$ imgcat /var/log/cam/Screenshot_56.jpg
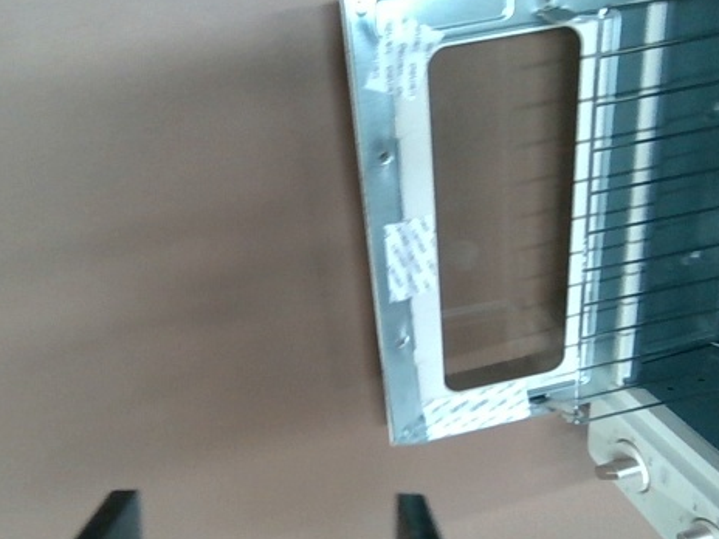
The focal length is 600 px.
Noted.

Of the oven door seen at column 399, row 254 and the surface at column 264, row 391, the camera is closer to the oven door seen at column 399, row 254.
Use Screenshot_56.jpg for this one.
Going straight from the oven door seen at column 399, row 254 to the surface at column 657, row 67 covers 177 millimetres.
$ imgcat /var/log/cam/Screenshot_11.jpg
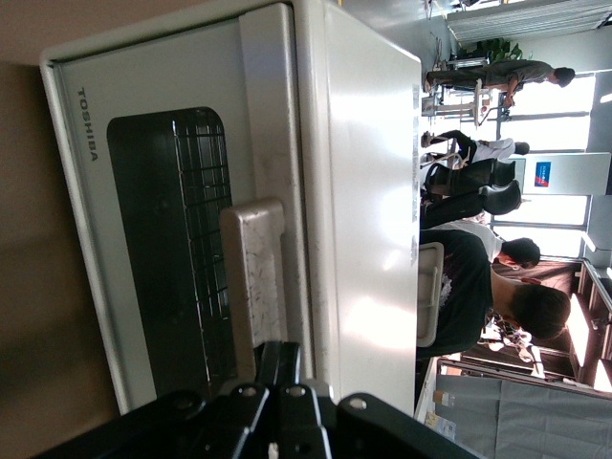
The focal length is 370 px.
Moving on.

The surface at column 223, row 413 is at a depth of 96 millimetres.
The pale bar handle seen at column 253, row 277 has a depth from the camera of 146 millimetres.
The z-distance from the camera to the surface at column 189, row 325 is 224 millimetres.
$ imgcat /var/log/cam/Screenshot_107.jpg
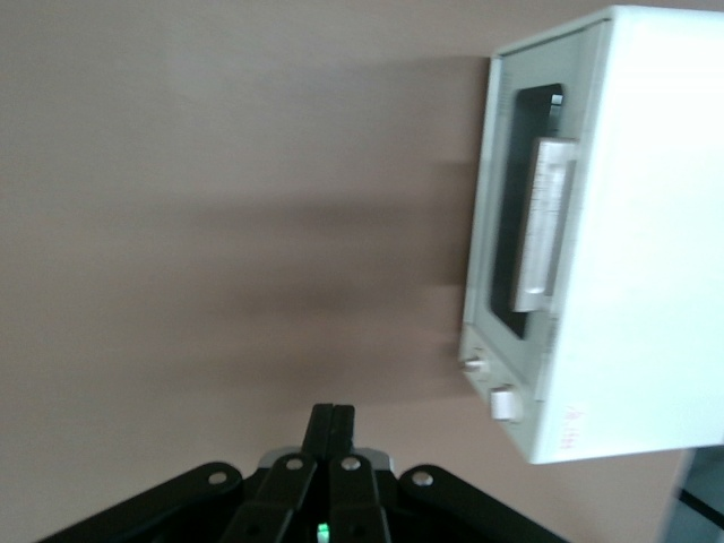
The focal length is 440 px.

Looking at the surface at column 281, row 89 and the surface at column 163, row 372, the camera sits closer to the surface at column 281, row 89.
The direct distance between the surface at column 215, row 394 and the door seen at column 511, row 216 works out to 398 millimetres.
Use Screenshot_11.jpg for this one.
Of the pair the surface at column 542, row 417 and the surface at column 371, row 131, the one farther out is the surface at column 542, row 417.
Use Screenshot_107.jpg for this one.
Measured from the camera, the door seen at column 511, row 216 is 414 millimetres away.
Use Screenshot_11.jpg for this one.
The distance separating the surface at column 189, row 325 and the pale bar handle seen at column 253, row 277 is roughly 101 millimetres.
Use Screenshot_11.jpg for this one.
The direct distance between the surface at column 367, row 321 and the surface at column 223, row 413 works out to 138 millimetres.
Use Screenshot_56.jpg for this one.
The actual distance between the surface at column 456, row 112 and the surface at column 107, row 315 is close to 249 millimetres.
